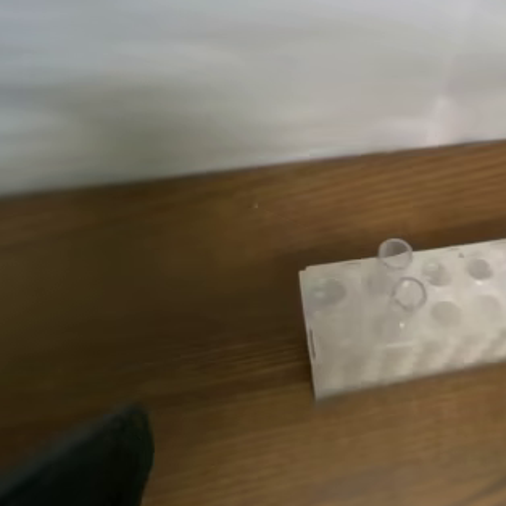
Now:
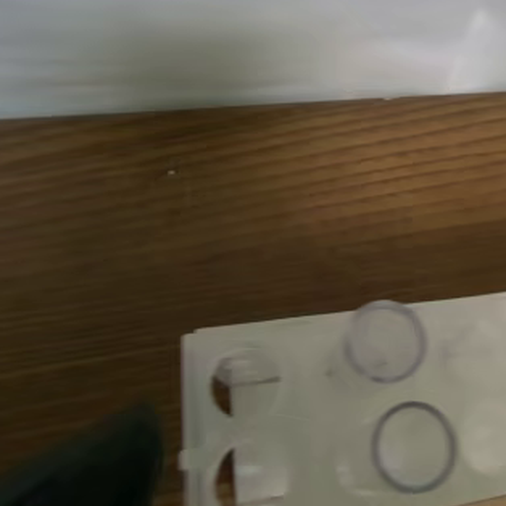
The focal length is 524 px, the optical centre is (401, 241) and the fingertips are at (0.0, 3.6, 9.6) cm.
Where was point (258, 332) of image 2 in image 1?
[335, 267]
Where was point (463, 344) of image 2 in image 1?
[435, 274]
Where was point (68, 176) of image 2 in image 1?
[193, 212]
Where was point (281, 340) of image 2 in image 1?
[346, 272]
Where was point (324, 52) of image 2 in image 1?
[344, 127]
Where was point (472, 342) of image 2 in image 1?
[439, 271]
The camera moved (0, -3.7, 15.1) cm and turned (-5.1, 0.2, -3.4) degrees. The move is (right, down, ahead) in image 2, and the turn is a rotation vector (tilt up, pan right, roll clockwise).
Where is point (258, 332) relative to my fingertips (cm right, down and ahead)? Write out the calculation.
In image 1: (335, 267)
Lens distortion: small
Without the rotation = (335, 267) rotated by (5.1, -0.2, 3.4) degrees = (333, 216)
Parallax in y = 216 - 332 = -116 px
Pixels from centre = 216 - 241 = -25 px
Depth = (focal length * move down - pixels from centre * move ahead) / parallax = (524 * (-3.7) - (-25) * 15.1) / (-116) = (-1938.8 - (-377.5)) / (-116) = -1561.3 / (-116) = 13.5 cm
Right of the camera = (x - centre x) * depth / focal length = (258 - 401) * 13.5 / 524 = -3.7 cm
Down from the camera = (y - centre y) * depth / focal length = (332 - 241) * 13.5 / 524 = 2.3 cm
From the fingertips = (right, down, depth) - fingertips = (-3.7, 2.3, 13.5) - (0.0, 3.6, 9.6) = (-3.7, -1.3, 3.9) cm
Would the fingertips close on that exact spot? no
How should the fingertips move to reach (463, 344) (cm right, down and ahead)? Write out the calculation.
In image 1: (435, 274)
Lens distortion: small
Without the rotation = (435, 274) rotated by (5.1, -0.2, 3.4) degrees = (432, 229)
Parallax in y = 229 - 344 = -115 px
Pixels from centre = 229 - 241 = -12 px
Depth = (focal length * move down - pixels from centre * move ahead) / parallax = (524 * (-3.7) - (-12) * 15.1) / (-115) = (-1938.8 - (-181.2)) / (-115) = -1757.6 / (-115) = 15.3 cm
Right of the camera = (x - centre x) * depth / focal length = (463 - 401) * 15.3 / 524 = 1.8 cm
Down from the camera = (y - centre y) * depth / focal length = (344 - 241) * 15.3 / 524 = 3.0 cm
From the fingertips = (right, down, depth) - fingertips = (1.8, 3.0, 15.3) - (0.0, 3.6, 9.6) = (1.8, -0.6, 5.7) cm
Would the fingertips close on that exact spot? no
